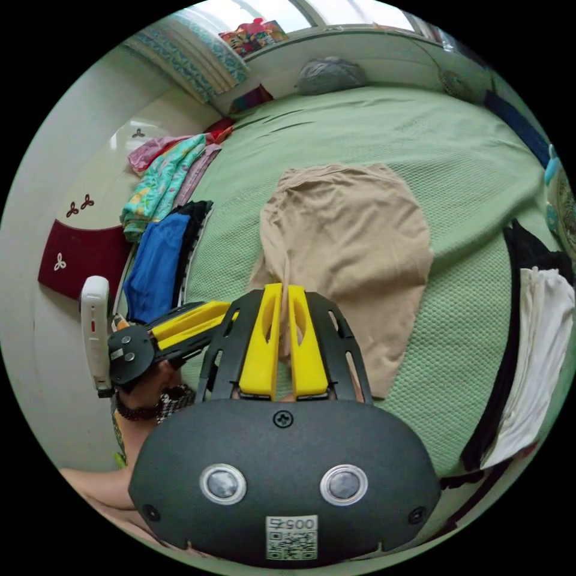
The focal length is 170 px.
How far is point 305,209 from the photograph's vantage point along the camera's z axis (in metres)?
0.274

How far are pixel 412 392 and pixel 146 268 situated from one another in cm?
62.2

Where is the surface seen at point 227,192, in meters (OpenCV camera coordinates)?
(-0.189, -0.296, 0.433)

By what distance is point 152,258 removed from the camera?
0.362 meters

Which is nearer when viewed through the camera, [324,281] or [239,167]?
[324,281]

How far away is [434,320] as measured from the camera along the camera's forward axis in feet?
0.539

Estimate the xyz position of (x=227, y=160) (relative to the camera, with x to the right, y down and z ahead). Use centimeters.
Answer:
(-26.6, -55.3, 55.3)

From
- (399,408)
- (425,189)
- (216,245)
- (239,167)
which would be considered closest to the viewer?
(399,408)

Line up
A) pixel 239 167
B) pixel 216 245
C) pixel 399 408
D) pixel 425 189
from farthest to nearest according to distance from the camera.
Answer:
1. pixel 239 167
2. pixel 216 245
3. pixel 425 189
4. pixel 399 408

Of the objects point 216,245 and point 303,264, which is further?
point 216,245

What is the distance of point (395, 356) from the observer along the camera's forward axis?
17.8 centimetres

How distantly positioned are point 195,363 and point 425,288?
0.448 m

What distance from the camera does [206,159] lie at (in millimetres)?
603

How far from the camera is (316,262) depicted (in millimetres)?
246

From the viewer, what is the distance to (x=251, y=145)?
51.0 cm

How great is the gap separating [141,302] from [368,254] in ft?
1.856

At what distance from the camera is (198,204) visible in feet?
1.297

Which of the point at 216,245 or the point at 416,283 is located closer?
the point at 416,283

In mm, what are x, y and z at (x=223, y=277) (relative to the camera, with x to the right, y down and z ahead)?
(-137, -28, 327)

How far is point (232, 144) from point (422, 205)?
872 mm

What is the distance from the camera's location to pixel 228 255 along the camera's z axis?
33.9 cm

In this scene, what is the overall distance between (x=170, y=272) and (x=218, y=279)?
0.137 m

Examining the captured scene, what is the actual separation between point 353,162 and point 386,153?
3.21 inches
